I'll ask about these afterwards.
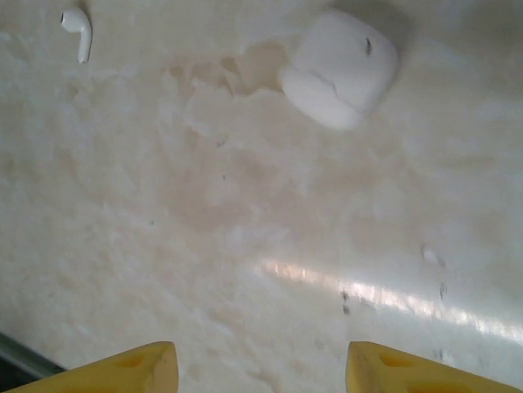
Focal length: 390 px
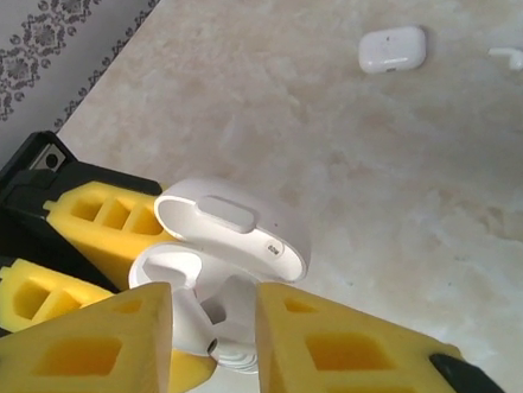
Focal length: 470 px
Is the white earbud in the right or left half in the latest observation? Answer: right
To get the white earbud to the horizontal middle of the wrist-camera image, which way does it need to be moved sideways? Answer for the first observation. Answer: right
